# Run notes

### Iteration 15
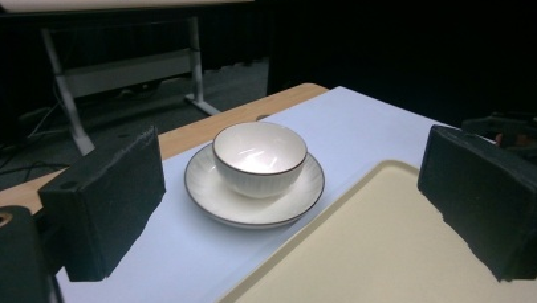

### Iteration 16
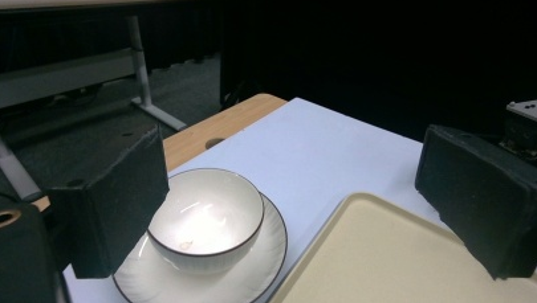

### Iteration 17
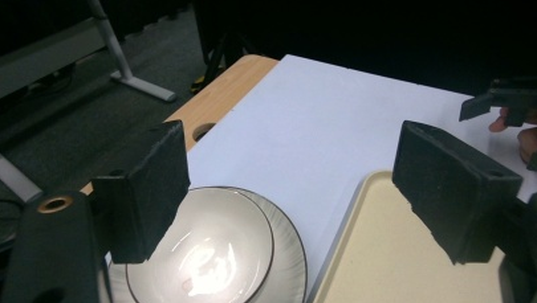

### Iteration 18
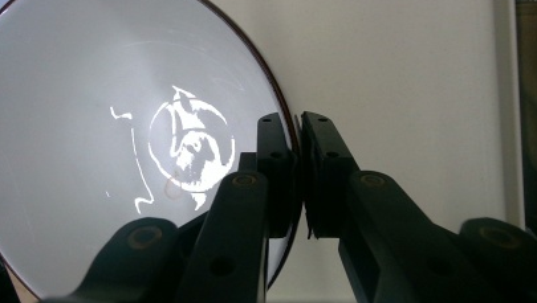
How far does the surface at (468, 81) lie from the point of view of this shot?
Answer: 7.6 inches
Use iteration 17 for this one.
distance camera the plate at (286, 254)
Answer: 10.8 inches
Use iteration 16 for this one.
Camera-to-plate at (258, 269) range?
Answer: 11.7 inches
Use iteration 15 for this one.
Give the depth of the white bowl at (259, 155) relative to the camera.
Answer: 15.2 inches
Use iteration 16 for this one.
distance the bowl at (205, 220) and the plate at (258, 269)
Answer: 3.1 inches
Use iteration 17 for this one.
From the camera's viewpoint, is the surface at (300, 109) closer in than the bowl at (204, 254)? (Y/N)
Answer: N
